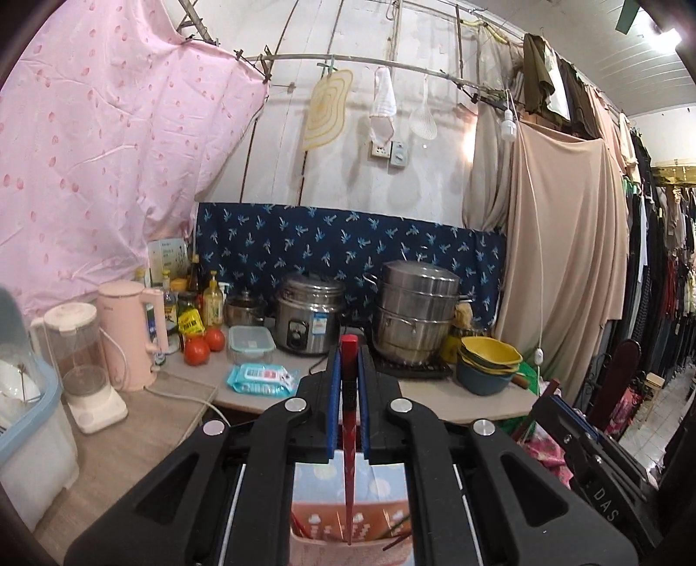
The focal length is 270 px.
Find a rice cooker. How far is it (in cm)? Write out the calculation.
Position in the image: (309, 320)
Opposite edges: (302, 355), (312, 278)
Apparent span = sqrt((312 - 302)^2 + (355 - 278)^2) = 78 px
Actual span ≈ 26.2 cm
Depth = focal length * actual span / apparent span = 270 * 26.2 / 78 = 90.7 cm
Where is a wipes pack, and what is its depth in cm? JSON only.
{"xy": [261, 380], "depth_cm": 64.6}
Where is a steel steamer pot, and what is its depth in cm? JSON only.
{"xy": [416, 318], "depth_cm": 80.4}
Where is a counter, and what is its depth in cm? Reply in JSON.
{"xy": [435, 396], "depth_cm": 75.1}
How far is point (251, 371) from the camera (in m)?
0.676
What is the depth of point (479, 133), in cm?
109.2
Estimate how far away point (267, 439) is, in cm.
6.5
